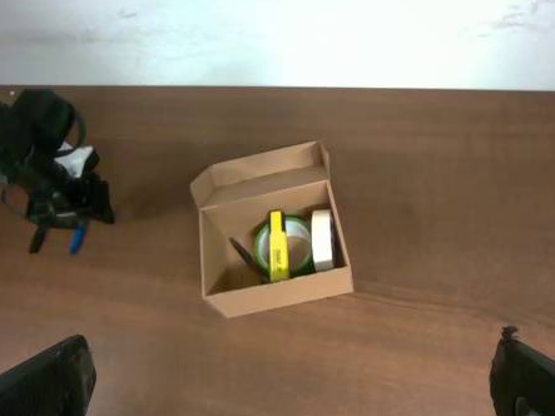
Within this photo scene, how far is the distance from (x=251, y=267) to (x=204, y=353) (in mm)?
142

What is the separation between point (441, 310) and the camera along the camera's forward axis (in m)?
0.548

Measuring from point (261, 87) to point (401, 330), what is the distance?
1.803 feet

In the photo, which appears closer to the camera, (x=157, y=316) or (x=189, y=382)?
(x=189, y=382)

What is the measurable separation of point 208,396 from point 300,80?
58.6 centimetres

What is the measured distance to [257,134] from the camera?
778 mm

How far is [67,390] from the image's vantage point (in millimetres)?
86

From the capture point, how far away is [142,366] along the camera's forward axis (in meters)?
0.597

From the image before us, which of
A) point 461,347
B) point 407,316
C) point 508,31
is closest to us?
point 461,347

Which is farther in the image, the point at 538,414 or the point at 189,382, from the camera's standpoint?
the point at 189,382

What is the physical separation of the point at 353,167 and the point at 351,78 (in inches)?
7.67

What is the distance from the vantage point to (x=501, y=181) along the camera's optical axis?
62.7 cm

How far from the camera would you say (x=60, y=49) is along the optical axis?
2.876 feet

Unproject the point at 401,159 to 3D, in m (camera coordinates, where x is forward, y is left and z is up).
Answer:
(0.685, -0.212, 0.082)

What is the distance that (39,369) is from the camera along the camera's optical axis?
0.078 m

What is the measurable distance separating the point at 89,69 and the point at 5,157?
49.9 centimetres

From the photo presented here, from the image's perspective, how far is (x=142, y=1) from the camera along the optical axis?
2.378ft

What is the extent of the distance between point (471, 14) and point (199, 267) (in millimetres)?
580

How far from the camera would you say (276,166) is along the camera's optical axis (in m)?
0.719

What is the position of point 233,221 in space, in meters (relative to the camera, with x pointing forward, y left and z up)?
(0.643, 0.068, -0.021)

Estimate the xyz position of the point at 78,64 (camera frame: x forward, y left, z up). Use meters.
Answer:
(0.904, 0.436, 0.315)

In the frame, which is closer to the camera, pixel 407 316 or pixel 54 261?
pixel 407 316

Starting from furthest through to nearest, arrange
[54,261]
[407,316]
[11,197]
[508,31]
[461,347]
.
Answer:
[11,197], [54,261], [508,31], [407,316], [461,347]
